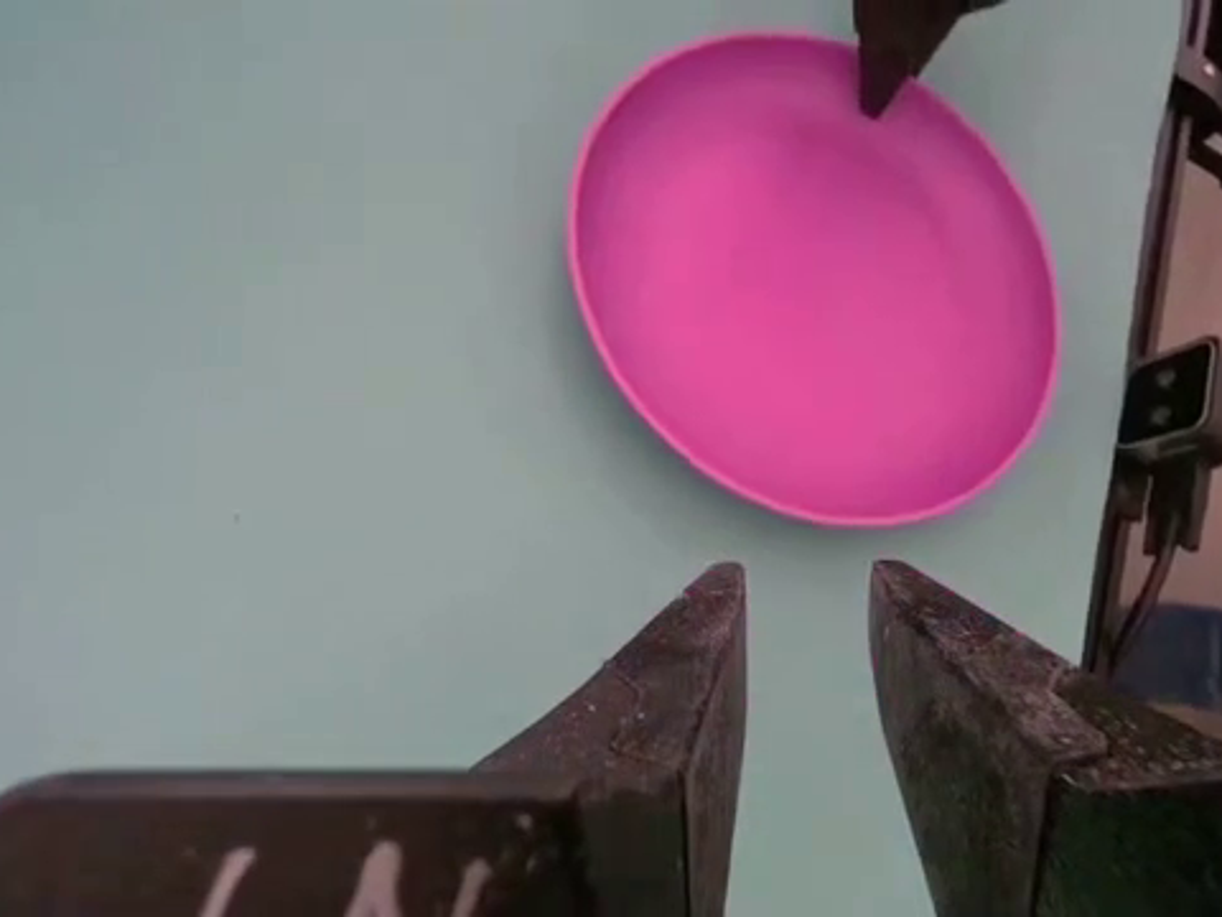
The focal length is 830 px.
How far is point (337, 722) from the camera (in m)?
0.228
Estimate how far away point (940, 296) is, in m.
0.332
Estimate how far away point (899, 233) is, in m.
0.333
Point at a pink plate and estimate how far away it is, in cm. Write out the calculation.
Location: (808, 250)
Opposite edges: (623, 89), (1005, 470)
Size in pixels = √((1005 − 623)² + (470 − 89)²) = 540 px
Physical size ≈ 19.1 cm
Distance from the camera = focal length × physical size / size in pixels = 830 × 19.1 / 540 = 29.4 cm
